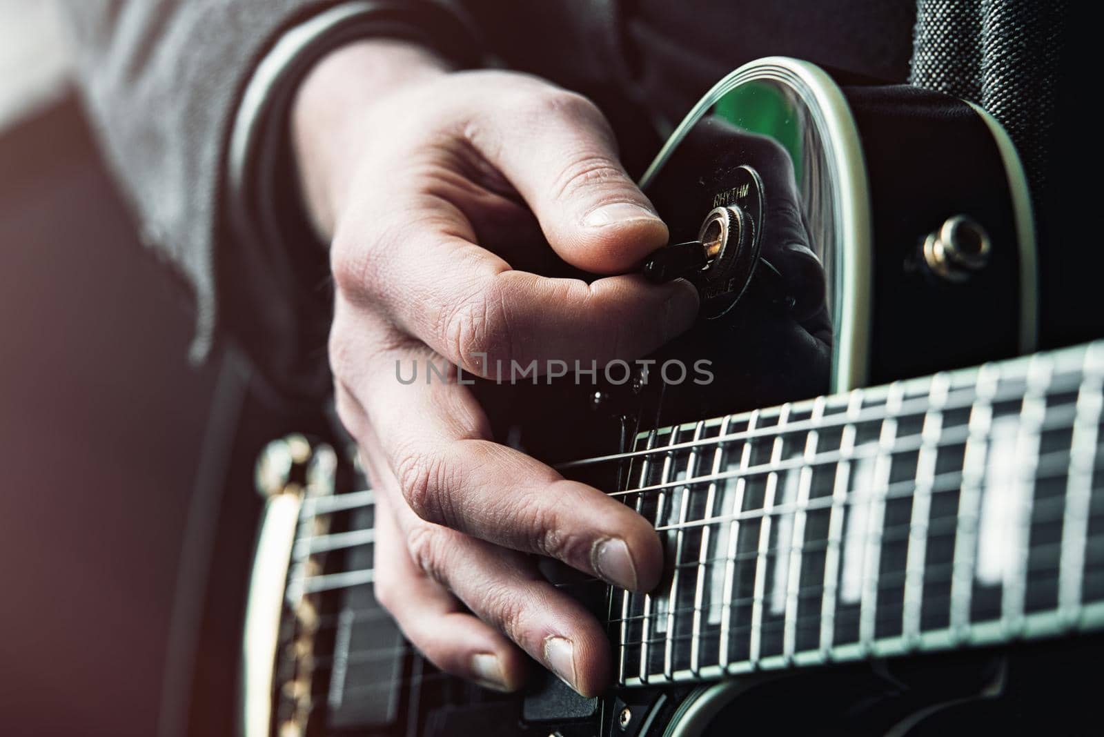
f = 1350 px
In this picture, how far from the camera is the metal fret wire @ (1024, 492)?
Around 9.7 in.
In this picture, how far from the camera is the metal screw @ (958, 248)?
Around 11.3 in.
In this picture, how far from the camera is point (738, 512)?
Around 11.6 in.
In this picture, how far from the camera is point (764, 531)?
Around 11.3 in.
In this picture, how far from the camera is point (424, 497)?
Around 13.4 in.
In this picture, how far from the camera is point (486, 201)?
Around 15.3 in.
